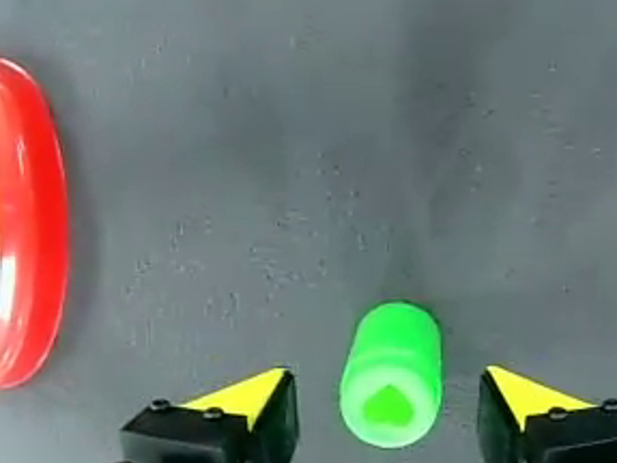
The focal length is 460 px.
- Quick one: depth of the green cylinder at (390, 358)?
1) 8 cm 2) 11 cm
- 2) 11 cm
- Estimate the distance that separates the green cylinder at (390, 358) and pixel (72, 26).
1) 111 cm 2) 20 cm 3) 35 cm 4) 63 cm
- 2) 20 cm
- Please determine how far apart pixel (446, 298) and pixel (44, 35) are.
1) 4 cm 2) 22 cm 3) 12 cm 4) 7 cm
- 2) 22 cm
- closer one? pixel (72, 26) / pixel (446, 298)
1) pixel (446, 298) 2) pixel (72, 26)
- 1) pixel (446, 298)
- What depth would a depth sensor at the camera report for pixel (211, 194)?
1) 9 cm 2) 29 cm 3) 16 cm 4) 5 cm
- 3) 16 cm
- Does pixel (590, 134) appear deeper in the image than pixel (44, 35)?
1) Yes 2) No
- 2) No
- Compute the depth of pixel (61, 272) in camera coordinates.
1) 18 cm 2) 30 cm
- 1) 18 cm
